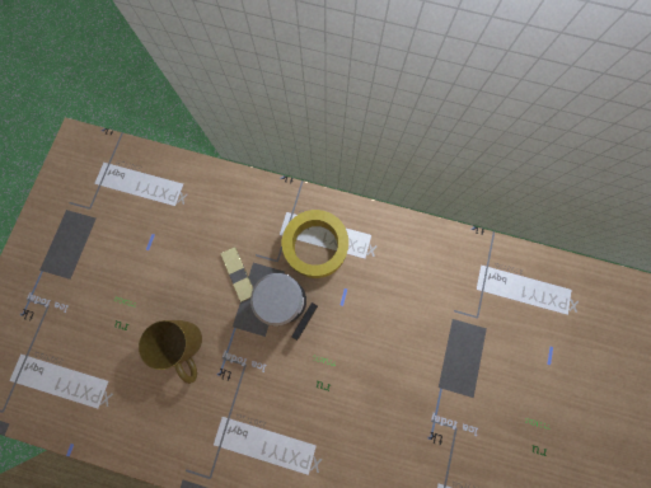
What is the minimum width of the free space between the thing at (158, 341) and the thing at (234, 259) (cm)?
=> 8
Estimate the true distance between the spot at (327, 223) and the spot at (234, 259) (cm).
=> 17
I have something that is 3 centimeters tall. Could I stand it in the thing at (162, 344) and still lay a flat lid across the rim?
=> yes
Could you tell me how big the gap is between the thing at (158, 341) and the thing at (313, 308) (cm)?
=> 15
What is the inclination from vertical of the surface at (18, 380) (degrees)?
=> 90
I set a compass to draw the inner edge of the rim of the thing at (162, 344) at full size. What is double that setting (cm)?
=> 7
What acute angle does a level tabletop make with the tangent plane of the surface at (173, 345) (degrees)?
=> 0
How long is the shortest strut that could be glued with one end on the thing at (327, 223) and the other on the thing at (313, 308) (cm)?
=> 4
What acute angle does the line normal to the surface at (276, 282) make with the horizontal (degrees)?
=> 88
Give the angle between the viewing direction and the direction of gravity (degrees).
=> 11
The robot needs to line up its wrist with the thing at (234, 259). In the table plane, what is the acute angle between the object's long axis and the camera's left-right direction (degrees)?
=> 65
